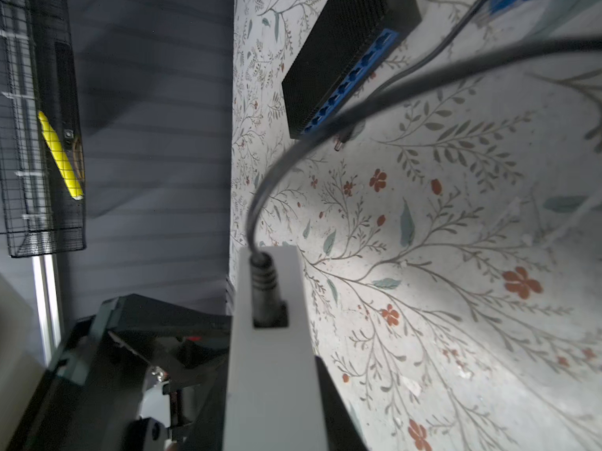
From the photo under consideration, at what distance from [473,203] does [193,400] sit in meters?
0.196

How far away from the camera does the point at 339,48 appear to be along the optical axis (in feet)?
0.664

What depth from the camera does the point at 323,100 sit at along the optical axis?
228 millimetres

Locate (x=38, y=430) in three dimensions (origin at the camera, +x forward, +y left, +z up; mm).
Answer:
(92, 99, -73)

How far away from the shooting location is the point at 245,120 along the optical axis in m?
0.494

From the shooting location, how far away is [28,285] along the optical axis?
487 millimetres

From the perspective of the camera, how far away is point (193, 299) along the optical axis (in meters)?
0.662

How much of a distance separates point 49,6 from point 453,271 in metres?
0.698

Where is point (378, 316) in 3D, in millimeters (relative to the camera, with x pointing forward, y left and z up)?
(218, -60, -67)

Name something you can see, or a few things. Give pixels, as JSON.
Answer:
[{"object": "round black plug", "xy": [265, 291]}]

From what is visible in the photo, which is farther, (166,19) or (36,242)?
(166,19)

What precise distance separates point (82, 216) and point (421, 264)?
62.4cm

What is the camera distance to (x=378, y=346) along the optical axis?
220 millimetres

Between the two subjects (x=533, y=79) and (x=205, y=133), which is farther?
(x=205, y=133)

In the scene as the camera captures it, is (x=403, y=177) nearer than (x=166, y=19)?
Yes

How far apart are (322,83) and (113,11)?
0.522 m

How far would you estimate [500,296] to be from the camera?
0.145 m

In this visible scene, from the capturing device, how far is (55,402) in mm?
98
